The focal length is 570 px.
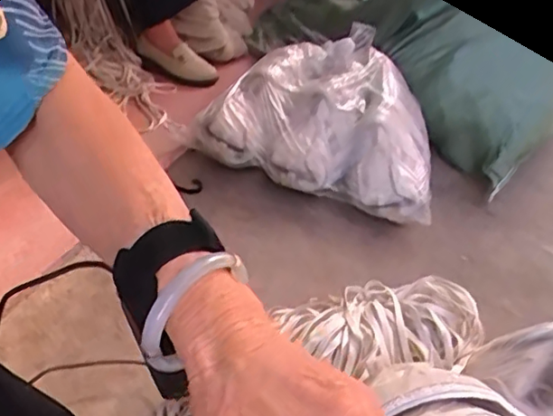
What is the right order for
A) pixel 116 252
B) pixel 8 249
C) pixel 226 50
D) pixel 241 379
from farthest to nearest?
pixel 226 50, pixel 8 249, pixel 116 252, pixel 241 379

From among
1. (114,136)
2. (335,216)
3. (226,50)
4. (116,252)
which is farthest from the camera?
(226,50)

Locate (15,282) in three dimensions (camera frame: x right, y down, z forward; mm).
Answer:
(-411, 117, 895)

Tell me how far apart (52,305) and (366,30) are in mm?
1027

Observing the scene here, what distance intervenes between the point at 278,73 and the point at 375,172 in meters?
0.300

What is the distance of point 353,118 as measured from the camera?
1181 millimetres

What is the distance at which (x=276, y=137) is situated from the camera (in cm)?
116.3

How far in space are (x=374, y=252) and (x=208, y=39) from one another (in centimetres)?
87.6

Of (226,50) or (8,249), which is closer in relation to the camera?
(8,249)

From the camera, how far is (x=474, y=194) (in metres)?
1.326

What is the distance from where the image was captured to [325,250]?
3.329ft

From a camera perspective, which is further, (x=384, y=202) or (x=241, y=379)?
(x=384, y=202)

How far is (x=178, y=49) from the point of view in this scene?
1.521m

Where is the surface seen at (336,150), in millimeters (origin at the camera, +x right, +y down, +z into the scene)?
(119, -114, 1127)

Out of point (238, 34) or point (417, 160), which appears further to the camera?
point (238, 34)

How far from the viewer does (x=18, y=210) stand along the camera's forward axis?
3.087 feet

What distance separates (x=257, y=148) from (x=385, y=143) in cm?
26.6

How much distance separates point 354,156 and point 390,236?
0.185m

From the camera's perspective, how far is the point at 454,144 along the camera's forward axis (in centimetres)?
141.6

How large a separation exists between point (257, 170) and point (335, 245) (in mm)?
275

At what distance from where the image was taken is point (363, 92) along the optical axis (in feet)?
4.212

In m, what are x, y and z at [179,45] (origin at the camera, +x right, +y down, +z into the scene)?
(-0.261, -0.435, 1.526)

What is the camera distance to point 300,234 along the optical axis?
1064 millimetres
